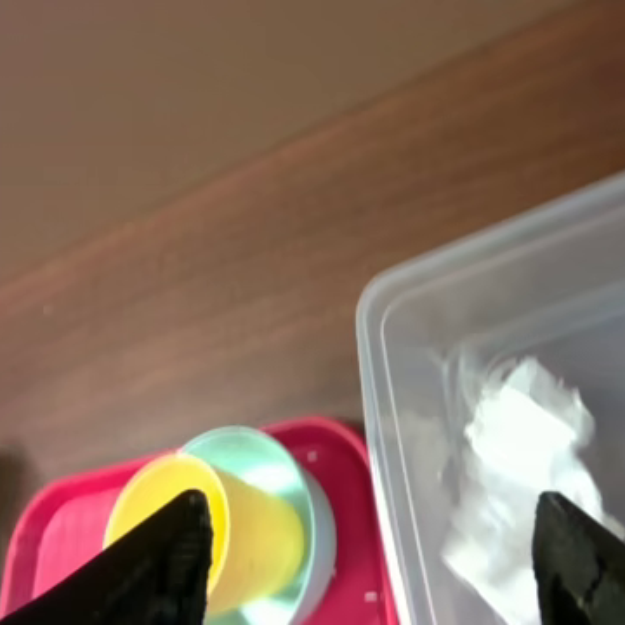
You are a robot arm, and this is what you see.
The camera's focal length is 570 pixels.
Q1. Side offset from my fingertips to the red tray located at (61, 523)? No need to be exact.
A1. Left by 230 millimeters

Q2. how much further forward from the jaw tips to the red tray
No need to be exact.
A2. 235 millimeters

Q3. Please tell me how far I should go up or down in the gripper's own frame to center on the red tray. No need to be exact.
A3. Down by 242 millimeters

